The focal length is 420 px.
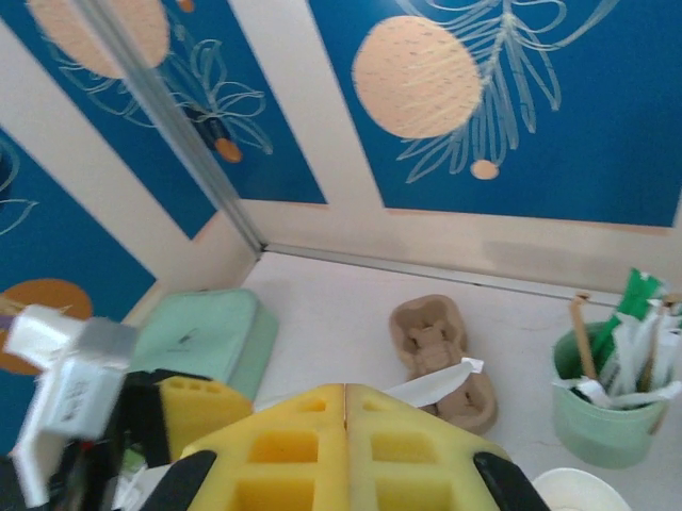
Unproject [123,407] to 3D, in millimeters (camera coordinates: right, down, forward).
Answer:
(-126, 89, 242)

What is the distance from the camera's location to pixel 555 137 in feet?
1.666

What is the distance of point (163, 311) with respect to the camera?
0.842 metres

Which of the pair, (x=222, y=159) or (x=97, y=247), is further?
(x=222, y=159)

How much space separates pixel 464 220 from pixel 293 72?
353 millimetres

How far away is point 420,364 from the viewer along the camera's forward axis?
22.92 inches

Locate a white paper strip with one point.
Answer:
[432,385]

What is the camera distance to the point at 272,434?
7.1 cm

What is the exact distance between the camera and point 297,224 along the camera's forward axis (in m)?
0.930

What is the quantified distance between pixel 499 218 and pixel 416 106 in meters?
0.222

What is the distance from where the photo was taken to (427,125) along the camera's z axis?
0.580m

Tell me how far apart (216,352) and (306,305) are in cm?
20.7

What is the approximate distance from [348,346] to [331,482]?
27.38 inches

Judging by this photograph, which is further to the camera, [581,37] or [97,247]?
[97,247]

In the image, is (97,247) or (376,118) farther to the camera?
(97,247)

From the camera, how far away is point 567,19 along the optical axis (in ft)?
1.343

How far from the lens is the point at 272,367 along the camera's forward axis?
76.8cm

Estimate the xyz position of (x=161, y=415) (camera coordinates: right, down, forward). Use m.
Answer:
(-0.113, 0.103, 0.266)
